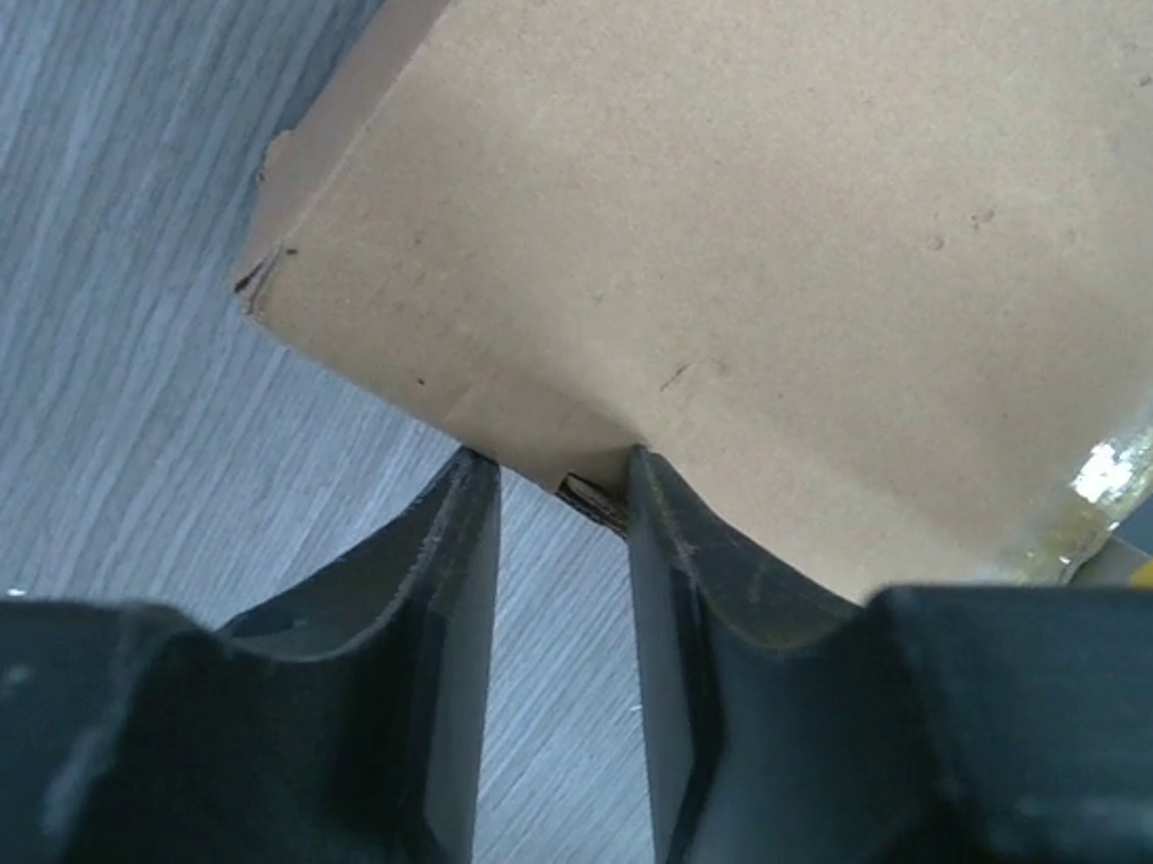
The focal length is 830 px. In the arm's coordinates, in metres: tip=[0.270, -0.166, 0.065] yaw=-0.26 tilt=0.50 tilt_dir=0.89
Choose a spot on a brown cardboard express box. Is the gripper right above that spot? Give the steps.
Brown cardboard express box: pixel (812, 177)
Going straight down, the gripper lands at: (559, 465)
Gap right in the image ≈ 0.039 m
Gap up in the image ≈ 0.052 m
Image right, in the arm's axes = (cos(yaw), sin(yaw)) = (cos(-0.26), sin(-0.26)) = (0.966, -0.257)
Image up, in the arm's axes = (-sin(yaw), cos(yaw)) = (0.257, 0.966)
Move = gap right × image right + gap up × image up = 0.039 × (0.966, -0.257) + 0.052 × (0.257, 0.966) = (0.051, 0.040) m
New position = tip + move = (0.270, -0.166) + (0.051, 0.040) = (0.321, -0.126) m
Distance to move = √(0.051² + 0.040²) = 0.065 m
Lined up (within 0.02 m)? 0.065 ≥ 0.02, so no
